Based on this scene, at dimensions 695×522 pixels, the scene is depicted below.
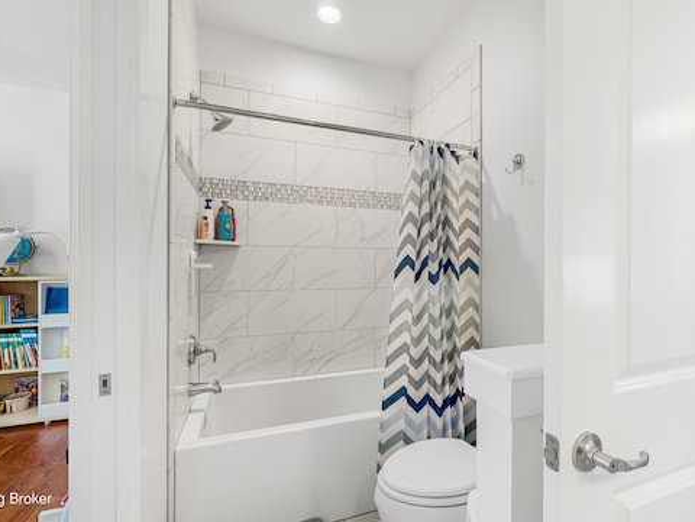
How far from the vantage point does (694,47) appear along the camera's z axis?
2.18 ft

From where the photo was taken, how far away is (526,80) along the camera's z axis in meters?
1.63

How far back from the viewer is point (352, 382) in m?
2.50

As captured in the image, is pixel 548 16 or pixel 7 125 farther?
pixel 7 125

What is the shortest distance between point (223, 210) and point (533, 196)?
5.60ft

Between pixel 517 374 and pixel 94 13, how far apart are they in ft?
4.26

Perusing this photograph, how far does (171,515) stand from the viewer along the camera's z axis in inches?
59.9

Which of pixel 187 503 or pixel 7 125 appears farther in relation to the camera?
pixel 7 125

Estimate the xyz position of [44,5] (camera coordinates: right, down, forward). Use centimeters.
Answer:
(-169, -144, 224)

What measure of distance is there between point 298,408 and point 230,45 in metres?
2.32

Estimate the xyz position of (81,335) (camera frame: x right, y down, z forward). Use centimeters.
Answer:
(-66, 19, 99)

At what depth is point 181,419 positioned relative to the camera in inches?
68.1

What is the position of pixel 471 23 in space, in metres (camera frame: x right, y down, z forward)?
(0.70, -1.32, 2.02)

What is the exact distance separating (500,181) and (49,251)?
3.64 m

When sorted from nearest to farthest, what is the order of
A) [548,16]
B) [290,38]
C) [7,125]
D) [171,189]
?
[548,16]
[171,189]
[290,38]
[7,125]

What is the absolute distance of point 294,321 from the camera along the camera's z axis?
2.48m

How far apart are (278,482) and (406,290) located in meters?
1.01

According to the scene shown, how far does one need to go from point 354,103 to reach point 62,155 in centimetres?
260

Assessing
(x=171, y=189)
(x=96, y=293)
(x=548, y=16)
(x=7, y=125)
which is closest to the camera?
(x=548, y=16)

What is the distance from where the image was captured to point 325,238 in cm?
255

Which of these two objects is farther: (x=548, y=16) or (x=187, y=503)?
(x=187, y=503)

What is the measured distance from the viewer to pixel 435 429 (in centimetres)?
168

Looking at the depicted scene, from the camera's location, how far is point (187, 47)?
191cm
